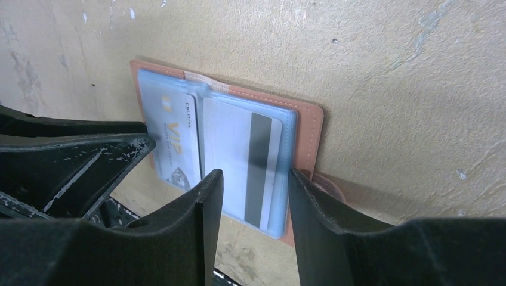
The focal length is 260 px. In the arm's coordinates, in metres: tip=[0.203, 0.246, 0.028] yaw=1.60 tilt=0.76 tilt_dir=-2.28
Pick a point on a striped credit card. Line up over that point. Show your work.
Striped credit card: at (241, 132)
Going straight down, the gripper lands at: (264, 167)
Gap right in the image ~ -0.015 m
Gap up in the image ~ 0.019 m
Image right, in the arm's axes = (cos(yaw), sin(yaw)) = (cos(1.60), sin(1.60)) = (-0.029, 1.000)
Image up, in the arm's axes = (-sin(yaw), cos(yaw)) = (-1.000, -0.029)
Move = gap right * image right + gap up * image up = -0.015 * (-0.029, 1.000) + 0.019 * (-1.000, -0.029) = (-0.019, -0.016) m
Goal = tip + move = (0.203, 0.246) + (-0.019, -0.016) = (0.184, 0.230) m
Distance to move = sqrt((-0.019)**2 + (-0.016)**2) = 0.025 m
Already lined up (within 0.02 m)? 0.025 >= 0.02, so no
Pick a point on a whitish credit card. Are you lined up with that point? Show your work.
Whitish credit card: at (167, 104)
Going straight down, the gripper lands at: (264, 167)
Gap right in the image ~ -0.078 m
Gap up in the image ~ 0.029 m
Image right, in the arm's axes = (cos(yaw), sin(yaw)) = (cos(1.60), sin(1.60)) = (-0.029, 1.000)
Image up, in the arm's axes = (-sin(yaw), cos(yaw)) = (-1.000, -0.029)
Move = gap right * image right + gap up * image up = -0.078 * (-0.029, 1.000) + 0.029 * (-1.000, -0.029) = (-0.027, -0.079) m
Goal = tip + move = (0.203, 0.246) + (-0.027, -0.079) = (0.176, 0.167) m
Distance to move = sqrt((-0.027)**2 + (-0.079)**2) = 0.083 m
Lined up (within 0.02 m)? 0.083 >= 0.02, so no
